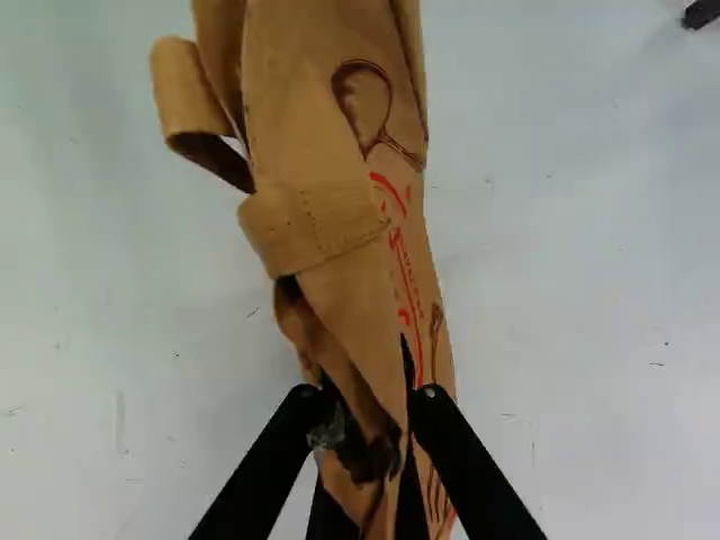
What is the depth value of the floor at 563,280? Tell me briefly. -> The range from the camera to the floor at 563,280 is 40.9 cm.
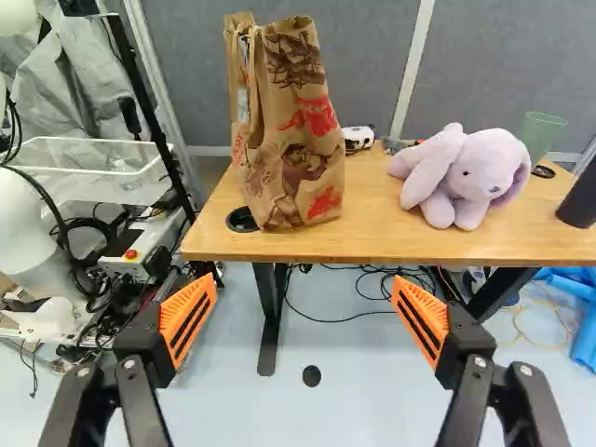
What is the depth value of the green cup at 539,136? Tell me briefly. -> The range from the camera to the green cup at 539,136 is 51.7 cm.
